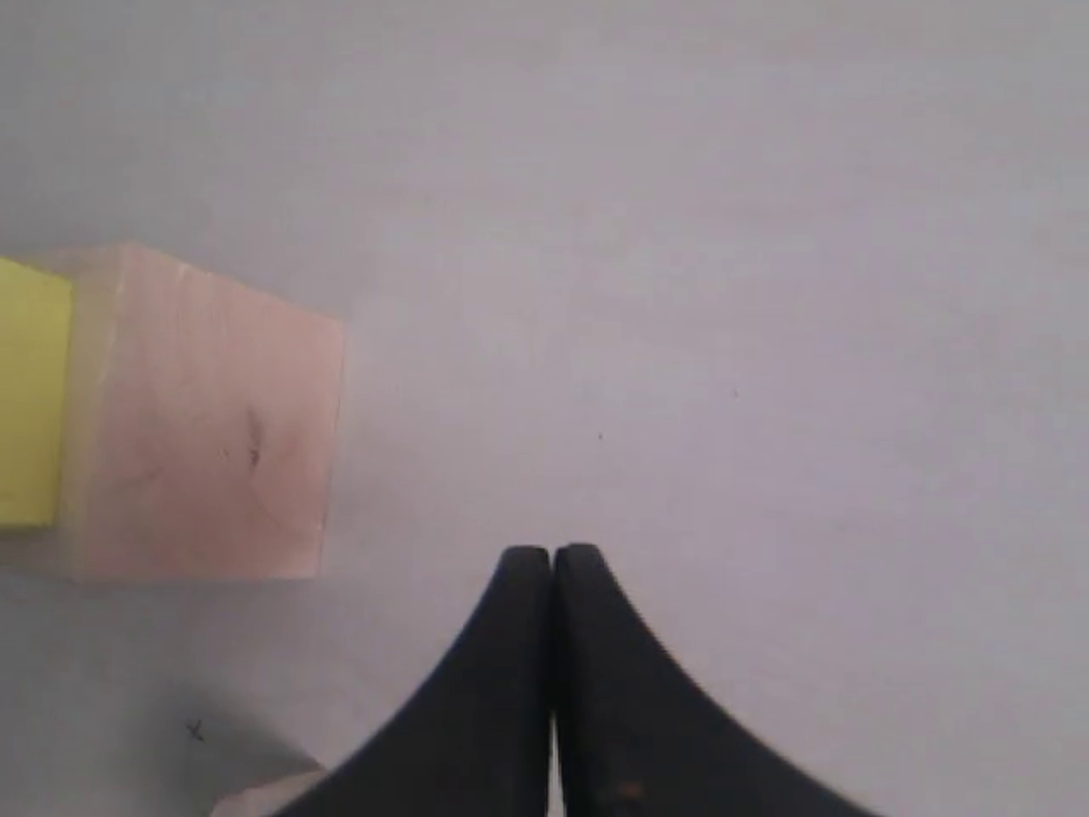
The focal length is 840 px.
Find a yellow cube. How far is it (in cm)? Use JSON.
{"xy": [29, 392], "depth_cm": 19.6}
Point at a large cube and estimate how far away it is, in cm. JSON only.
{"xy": [194, 417], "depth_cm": 22.0}
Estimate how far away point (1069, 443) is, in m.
0.172
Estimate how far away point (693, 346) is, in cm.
21.4
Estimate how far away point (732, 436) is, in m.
0.205
